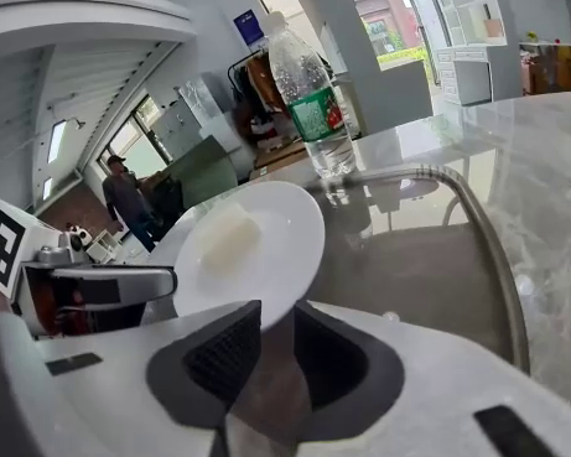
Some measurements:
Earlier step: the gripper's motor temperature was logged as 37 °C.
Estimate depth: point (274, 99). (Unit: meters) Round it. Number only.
1.9
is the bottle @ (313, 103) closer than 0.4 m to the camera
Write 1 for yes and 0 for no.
1
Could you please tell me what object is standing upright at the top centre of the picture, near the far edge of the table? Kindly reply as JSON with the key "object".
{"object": "clear plastic bottle with a green label"}
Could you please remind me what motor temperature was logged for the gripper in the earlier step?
The logged motor temperature was 37 °C.
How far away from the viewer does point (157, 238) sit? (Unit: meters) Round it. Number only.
2.1
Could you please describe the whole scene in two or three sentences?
In the foreground, a gripper is at the edge of a white plate with a pale item on it, beside a grey tray and a clear bottle with a green label on a shiny table. Behind the table is a bright room with clothes hanging on a rack, white furniture and windows. A person wearing a cap is standing in the background on the left.
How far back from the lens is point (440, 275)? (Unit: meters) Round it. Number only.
0.1
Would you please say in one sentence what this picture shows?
A gripper is holding or reaching toward a white plate with a pale object on it, above a table with a tray and a plastic bottle.
